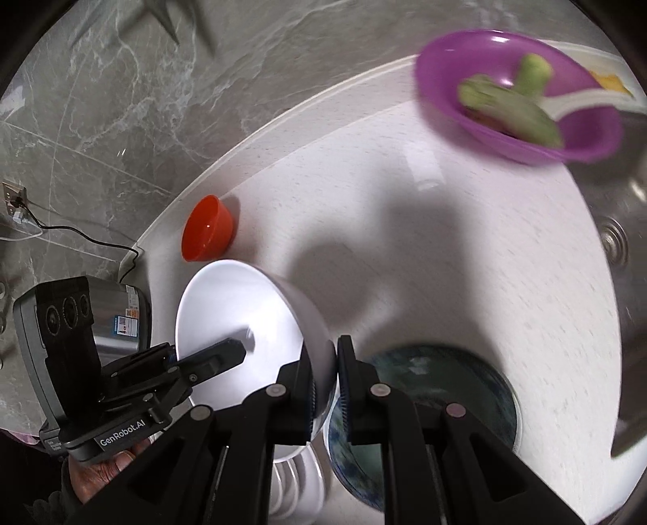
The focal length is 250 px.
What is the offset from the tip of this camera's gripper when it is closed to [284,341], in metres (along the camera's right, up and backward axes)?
(-0.027, -0.002, -0.023)

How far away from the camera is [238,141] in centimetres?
29.7

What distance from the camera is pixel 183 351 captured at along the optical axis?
5.47 inches

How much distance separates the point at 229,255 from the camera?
1.125 feet

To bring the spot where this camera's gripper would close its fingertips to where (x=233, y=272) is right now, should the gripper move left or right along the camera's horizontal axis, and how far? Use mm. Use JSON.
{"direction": "left", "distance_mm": 53}

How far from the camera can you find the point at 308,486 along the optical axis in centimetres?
19.0

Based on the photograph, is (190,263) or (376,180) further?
(190,263)

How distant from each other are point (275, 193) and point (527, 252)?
0.302 metres

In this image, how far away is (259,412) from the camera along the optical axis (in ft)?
0.218

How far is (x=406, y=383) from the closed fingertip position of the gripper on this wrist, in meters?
0.063

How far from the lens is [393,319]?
0.201m

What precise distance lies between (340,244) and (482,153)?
178 mm

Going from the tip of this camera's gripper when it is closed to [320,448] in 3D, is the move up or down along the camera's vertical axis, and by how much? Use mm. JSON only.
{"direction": "down", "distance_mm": 128}

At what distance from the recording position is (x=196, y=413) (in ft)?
0.206

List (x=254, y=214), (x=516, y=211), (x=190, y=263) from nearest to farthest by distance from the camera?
(x=516, y=211)
(x=254, y=214)
(x=190, y=263)

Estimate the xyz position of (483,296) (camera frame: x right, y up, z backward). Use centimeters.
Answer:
(12.6, -1.3, -16.6)

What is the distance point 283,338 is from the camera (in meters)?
0.152

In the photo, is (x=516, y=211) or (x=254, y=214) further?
(x=254, y=214)

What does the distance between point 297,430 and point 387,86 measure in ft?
1.058

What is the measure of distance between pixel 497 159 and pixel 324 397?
0.820ft

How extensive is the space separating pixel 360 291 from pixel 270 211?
0.563ft

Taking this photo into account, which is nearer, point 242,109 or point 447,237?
point 447,237

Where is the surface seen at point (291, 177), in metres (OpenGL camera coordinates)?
(-0.043, 0.136, -0.306)

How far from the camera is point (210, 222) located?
0.365 m

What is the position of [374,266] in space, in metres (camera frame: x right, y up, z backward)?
(0.046, 0.013, -0.222)

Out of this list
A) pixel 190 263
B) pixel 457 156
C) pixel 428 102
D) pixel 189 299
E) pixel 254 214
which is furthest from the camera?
pixel 190 263

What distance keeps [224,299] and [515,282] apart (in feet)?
0.707
